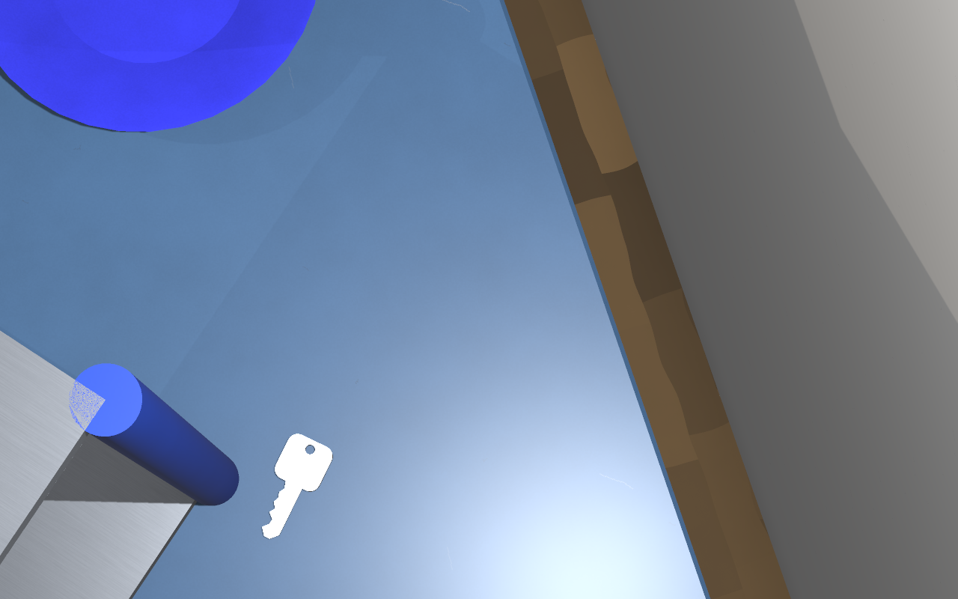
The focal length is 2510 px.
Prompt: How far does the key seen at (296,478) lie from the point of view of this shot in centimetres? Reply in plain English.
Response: Around 102.1 cm.

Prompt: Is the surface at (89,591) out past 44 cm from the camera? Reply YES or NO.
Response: YES

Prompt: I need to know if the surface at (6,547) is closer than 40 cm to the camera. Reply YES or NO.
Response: NO

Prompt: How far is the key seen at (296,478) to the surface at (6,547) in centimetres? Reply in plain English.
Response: My estimate is 28.5 cm.

